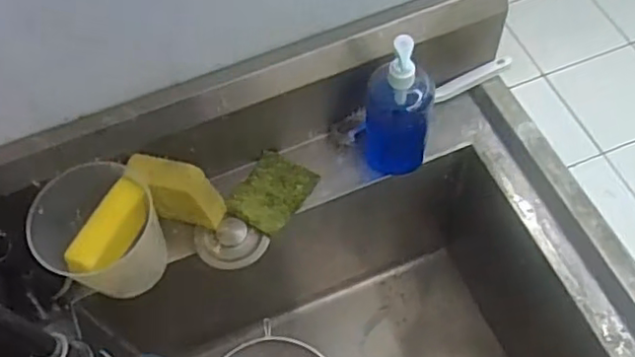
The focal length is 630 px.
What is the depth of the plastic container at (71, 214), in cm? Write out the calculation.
Edge pixels: (25, 232), (163, 232)
Physical size ≈ 14.5 cm
Size in pixels = 163 - 25 = 138 px
Depth = focal length · physical size / size in pixels = 630 · 14.5 / 138 = 66.2 cm
